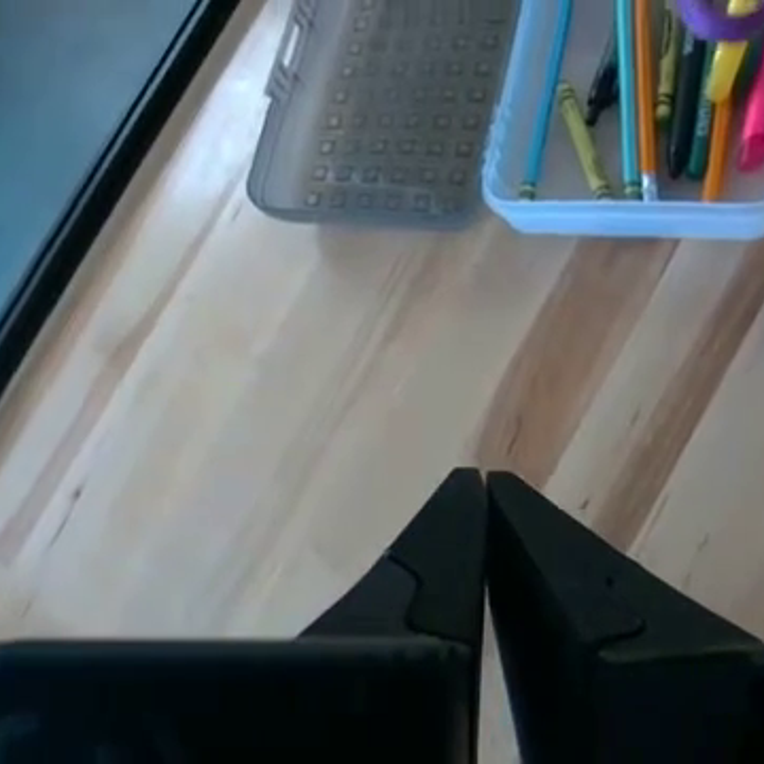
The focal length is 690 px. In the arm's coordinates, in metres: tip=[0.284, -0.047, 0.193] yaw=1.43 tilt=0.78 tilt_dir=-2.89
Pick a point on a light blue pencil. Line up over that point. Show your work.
Light blue pencil: pixel (542, 117)
Going straight down, the gripper lands at: (624, 593)
Error right in the image: about -0.016 m
Error up in the image: about 0.229 m
Image right, in the arm's axes = (cos(yaw), sin(yaw)) = (cos(1.43), sin(1.43)) = (0.140, 0.990)
Image up, in the arm's axes = (-sin(yaw), cos(yaw)) = (-0.990, 0.140)
Move = error right * image right + error up * image up = -0.016 * (0.140, 0.990) + 0.229 * (-0.990, 0.140) = (-0.229, 0.016) m
New position = tip + move = (0.284, -0.047) + (-0.229, 0.016) = (0.055, -0.031) m
Distance to move = sqrt((-0.229)^2 + 0.016^2) = 0.230 m
Lined up to begin with (within 0.02 m)? 0.230 >= 0.02, so no
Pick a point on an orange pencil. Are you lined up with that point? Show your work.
Orange pencil: pixel (650, 181)
Going straight down, the gripper lands at: (624, 593)
Error right in the image: about 0.031 m
Error up in the image: about 0.180 m
Image right, in the arm's axes = (cos(yaw), sin(yaw)) = (cos(1.43), sin(1.43)) = (0.140, 0.990)
Image up, in the arm's axes = (-sin(yaw), cos(yaw)) = (-0.990, 0.140)
Move = error right * image right + error up * image up = 0.031 * (0.140, 0.990) + 0.180 * (-0.990, 0.140) = (-0.174, 0.056) m
New position = tip + move = (0.284, -0.047) + (-0.174, 0.056) = (0.110, 0.009) m
Distance to move = sqrt((-0.174)^2 + 0.056^2) = 0.183 m
Lined up (within 0.02 m)? 0.183 >= 0.02, so no
